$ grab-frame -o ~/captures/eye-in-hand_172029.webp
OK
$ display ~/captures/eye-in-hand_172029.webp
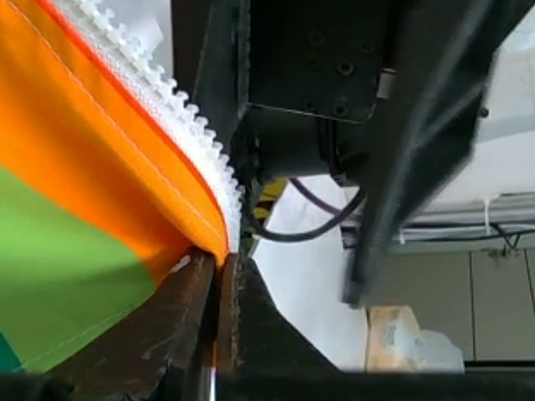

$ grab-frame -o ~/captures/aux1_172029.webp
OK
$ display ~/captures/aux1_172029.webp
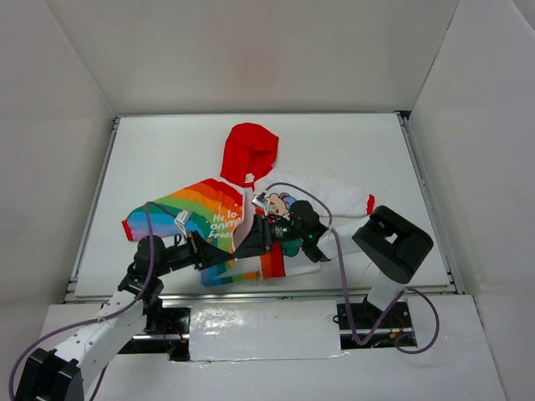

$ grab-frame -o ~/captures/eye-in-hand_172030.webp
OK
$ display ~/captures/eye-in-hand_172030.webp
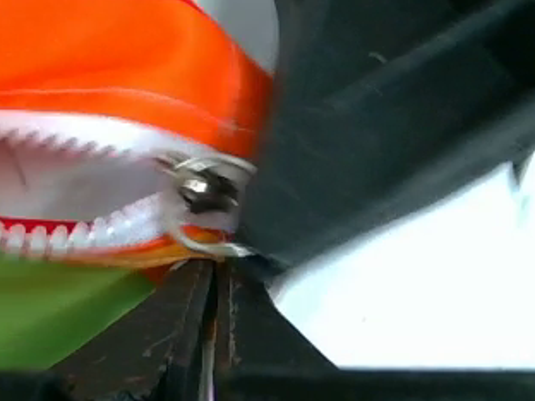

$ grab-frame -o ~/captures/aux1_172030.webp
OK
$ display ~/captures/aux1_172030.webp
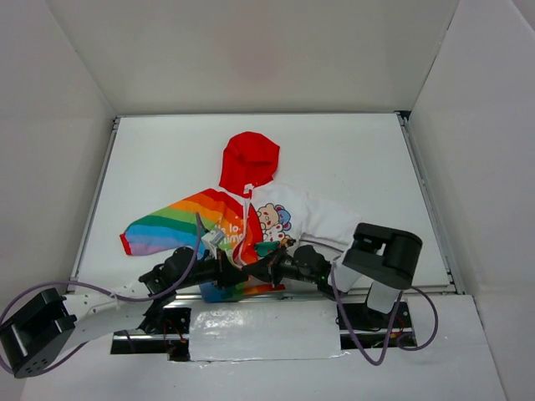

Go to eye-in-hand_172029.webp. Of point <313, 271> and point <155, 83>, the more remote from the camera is point <313, 271>.
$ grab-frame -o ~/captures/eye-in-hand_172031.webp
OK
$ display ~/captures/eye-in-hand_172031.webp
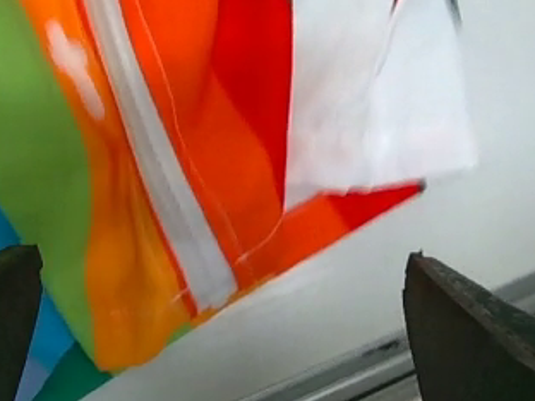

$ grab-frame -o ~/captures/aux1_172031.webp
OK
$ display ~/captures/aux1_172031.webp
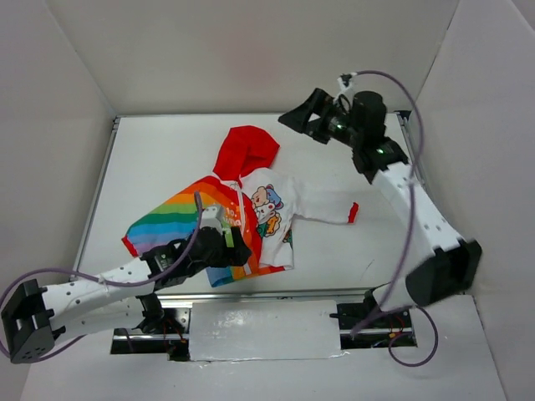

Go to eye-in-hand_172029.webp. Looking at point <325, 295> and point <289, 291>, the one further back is point <325, 295>.
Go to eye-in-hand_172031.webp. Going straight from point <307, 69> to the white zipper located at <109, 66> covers 7.8 centimeters.
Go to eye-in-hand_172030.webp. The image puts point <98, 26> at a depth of 13.7 centimeters.
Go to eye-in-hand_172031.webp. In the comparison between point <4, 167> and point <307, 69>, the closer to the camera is point <4, 167>.
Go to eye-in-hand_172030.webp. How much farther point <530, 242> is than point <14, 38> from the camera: 28.8 centimeters.
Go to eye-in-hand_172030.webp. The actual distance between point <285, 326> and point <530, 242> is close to 36.2 centimeters.
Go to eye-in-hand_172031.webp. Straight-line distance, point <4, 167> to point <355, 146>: 13.4 centimeters.
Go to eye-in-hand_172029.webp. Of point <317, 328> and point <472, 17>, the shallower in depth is point <472, 17>.
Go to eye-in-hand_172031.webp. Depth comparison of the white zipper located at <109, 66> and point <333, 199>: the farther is point <333, 199>.
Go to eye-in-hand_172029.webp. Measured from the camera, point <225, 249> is 13.9 centimeters away.
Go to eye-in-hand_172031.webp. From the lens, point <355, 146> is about 26.4 centimeters away.
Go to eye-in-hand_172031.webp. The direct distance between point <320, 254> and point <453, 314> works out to 15.3 centimeters.
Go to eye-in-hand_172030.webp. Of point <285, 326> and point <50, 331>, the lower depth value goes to point <285, 326>.
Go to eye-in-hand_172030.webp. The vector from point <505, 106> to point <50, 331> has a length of 10.3 centimeters.
